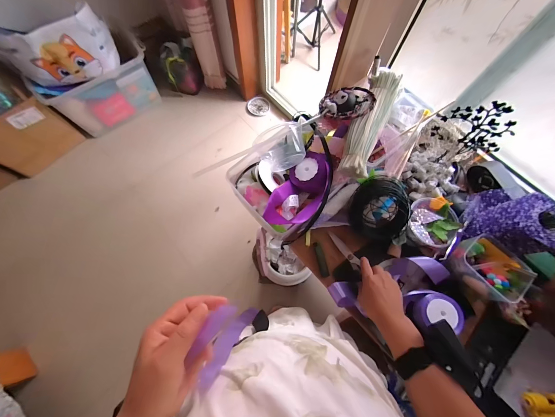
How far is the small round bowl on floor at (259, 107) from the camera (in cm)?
156.2
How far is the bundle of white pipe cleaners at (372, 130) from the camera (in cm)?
53.0
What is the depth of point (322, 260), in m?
0.555
